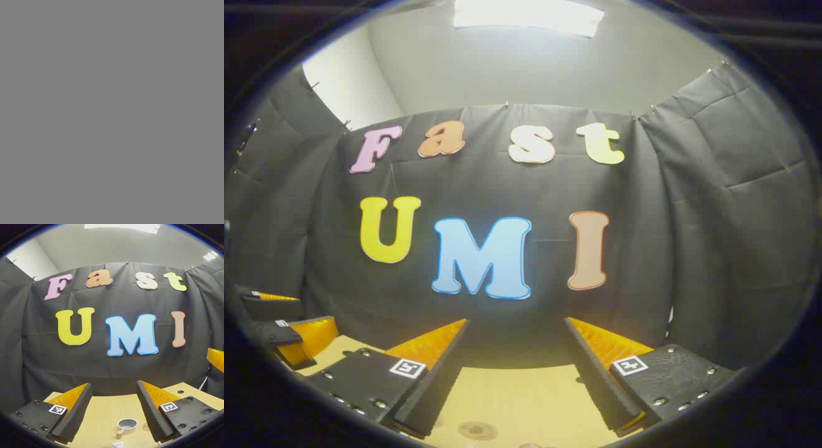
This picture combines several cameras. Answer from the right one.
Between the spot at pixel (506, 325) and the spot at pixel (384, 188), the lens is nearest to the spot at pixel (506, 325).
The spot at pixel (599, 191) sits 66.9 centimetres from the camera.
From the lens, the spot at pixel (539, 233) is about 63.0 centimetres away.
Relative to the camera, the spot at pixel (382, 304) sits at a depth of 56.3 centimetres.
